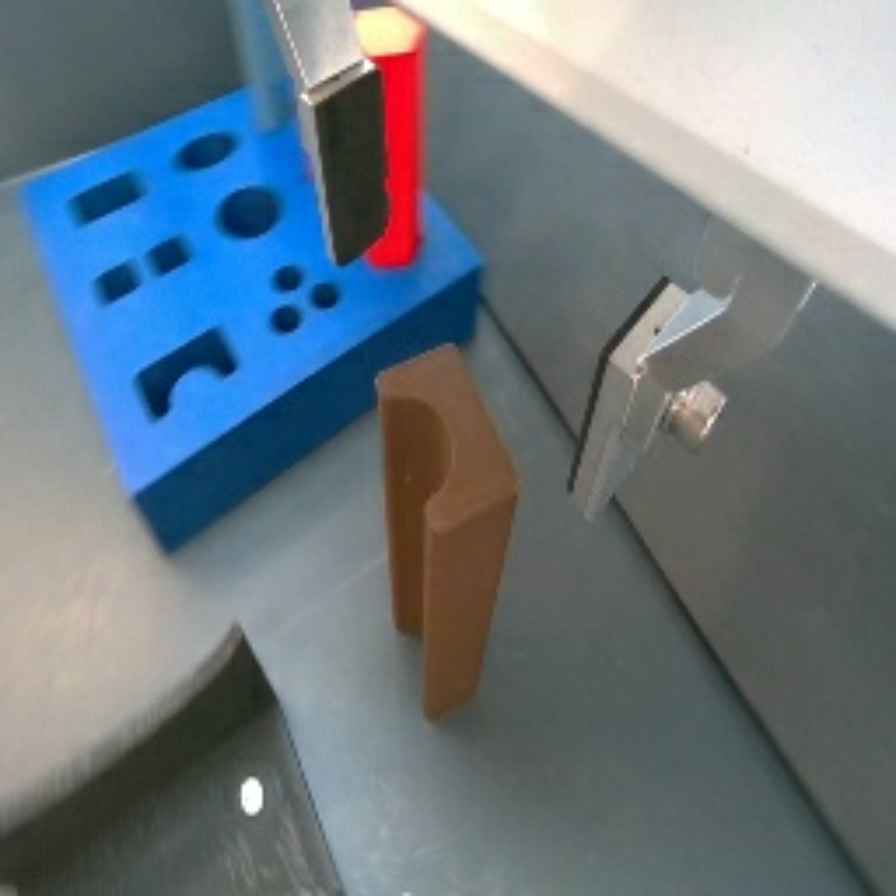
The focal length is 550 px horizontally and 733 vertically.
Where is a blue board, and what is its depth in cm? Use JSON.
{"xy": [211, 330], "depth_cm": 32.0}
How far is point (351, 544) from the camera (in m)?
0.317
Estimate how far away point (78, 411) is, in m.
0.352
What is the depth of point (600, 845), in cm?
25.3
